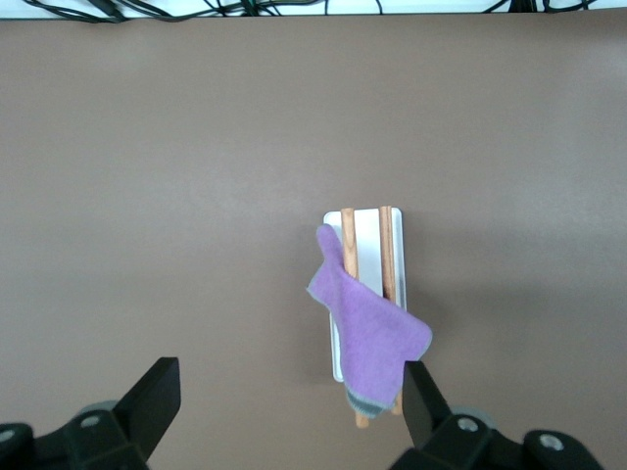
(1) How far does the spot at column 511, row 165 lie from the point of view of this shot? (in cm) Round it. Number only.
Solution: 50
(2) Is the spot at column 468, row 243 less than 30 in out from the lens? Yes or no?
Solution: yes
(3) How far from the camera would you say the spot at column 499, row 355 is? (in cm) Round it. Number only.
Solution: 52
